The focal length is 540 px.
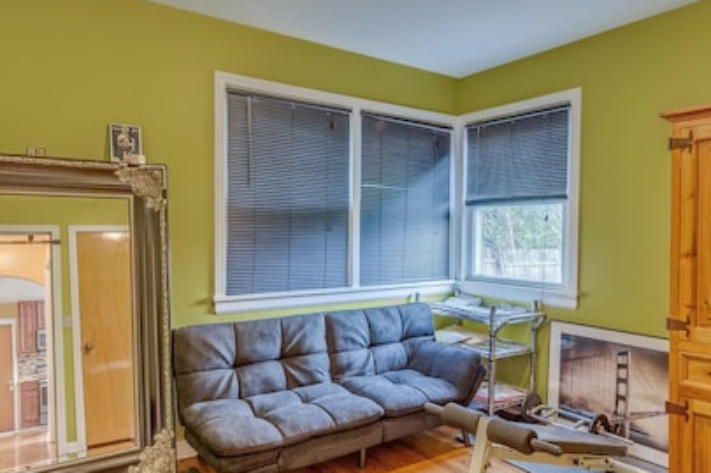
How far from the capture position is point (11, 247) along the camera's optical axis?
2.73m

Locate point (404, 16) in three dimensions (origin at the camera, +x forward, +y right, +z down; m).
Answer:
(3.37, 0.30, -1.36)

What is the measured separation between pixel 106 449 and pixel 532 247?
313 cm

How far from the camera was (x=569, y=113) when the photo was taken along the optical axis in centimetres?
375

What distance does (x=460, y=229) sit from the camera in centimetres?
460

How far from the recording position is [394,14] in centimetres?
335

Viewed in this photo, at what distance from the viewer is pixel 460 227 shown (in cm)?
460

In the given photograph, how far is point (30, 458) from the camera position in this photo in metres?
2.69

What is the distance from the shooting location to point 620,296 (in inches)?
136

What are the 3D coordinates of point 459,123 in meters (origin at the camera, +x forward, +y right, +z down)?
(4.62, 0.89, -0.96)

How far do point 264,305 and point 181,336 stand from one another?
24.9 inches

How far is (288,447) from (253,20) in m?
2.56

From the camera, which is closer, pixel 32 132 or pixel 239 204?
pixel 32 132

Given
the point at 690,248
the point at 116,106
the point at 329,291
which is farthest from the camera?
the point at 329,291

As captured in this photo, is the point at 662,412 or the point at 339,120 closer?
the point at 662,412

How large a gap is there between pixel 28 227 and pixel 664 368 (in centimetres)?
367

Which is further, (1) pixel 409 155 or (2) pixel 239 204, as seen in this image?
(1) pixel 409 155

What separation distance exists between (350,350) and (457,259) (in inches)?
56.4

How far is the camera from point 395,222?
4323mm

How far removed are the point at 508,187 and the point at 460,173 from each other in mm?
530

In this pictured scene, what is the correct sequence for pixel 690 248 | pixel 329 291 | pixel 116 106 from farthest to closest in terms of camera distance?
pixel 329 291
pixel 116 106
pixel 690 248

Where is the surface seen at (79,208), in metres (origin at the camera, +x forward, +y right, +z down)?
(2.89, -1.48, -0.15)

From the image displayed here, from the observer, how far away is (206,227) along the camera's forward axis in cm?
337
